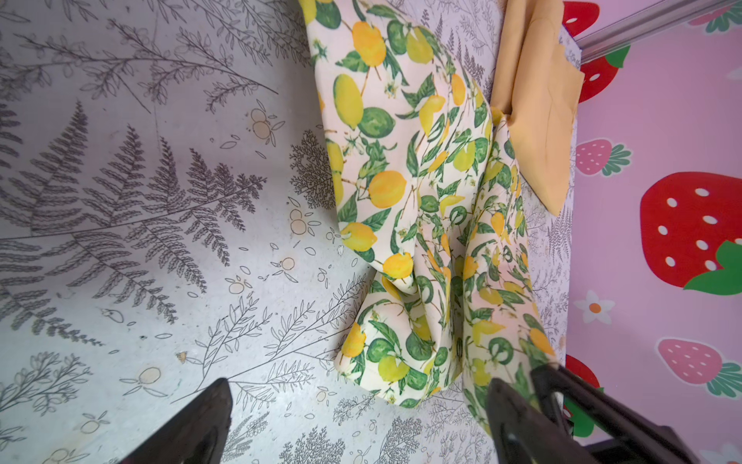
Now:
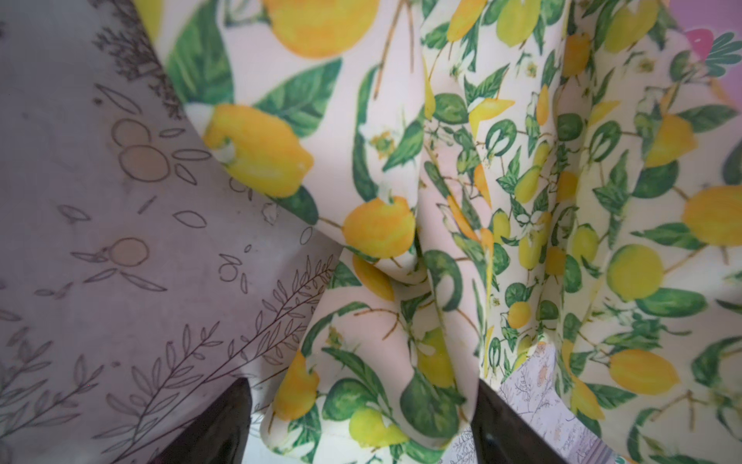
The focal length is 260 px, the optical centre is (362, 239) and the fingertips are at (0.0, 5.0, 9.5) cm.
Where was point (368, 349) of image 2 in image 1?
[390, 320]
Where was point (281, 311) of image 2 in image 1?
[340, 300]
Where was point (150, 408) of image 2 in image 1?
[284, 338]
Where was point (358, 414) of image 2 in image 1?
[382, 360]
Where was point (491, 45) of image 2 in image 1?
[451, 171]
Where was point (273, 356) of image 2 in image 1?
[334, 323]
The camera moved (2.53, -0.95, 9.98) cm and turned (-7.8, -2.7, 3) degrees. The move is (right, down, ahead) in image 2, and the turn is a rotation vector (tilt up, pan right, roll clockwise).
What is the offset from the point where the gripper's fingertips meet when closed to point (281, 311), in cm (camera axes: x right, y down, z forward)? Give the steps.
In image 1: (340, 300)
Lens distortion: small
Corrected for the turn = (340, 300) rotated by (7.8, 2.7, -3) degrees = (355, 264)
Disparity in x = 355 - 281 = 74 px
Pixels from centre = 355 - 362 = -7 px
Depth = (focal length * move right - pixels from centre * move ahead) / disparity = (260 * 2.53 - (-7) * 9.98) / 74 = (657.8 - (-69.86)) / 74 = 727.66 / 74 = 9.8 cm
Right of the camera: about -3.0 cm
Down from the camera: about 2.5 cm
Offset = (right, down, depth) - fingertips = (-3.0, 2.5, 9.8) - (0.0, 5.0, 9.5) = (-3.0, -2.5, 0.3) cm
Between the fingers? no
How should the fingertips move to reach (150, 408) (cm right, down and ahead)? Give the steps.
In image 1: (284, 338)
Lens distortion: small
Corrected for the turn = (284, 338) rotated by (7.8, 2.7, -3) degrees = (304, 302)
Disparity in x = 304 - 150 = 154 px
Pixels from centre = 304 - 362 = -58 px
Depth = (focal length * move right - pixels from centre * move ahead) / disparity = (260 * 2.53 - (-58) * 9.98) / 154 = (657.8 - (-578.84)) / 154 = 1236.64 / 154 = 8.0 cm
Right of the camera: about -6.6 cm
Down from the camera: about 4.9 cm
Offset = (right, down, depth) - fingertips = (-6.6, 4.9, 8.0) - (0.0, 5.0, 9.5) = (-6.6, -0.1, -1.5) cm
Between the fingers? no
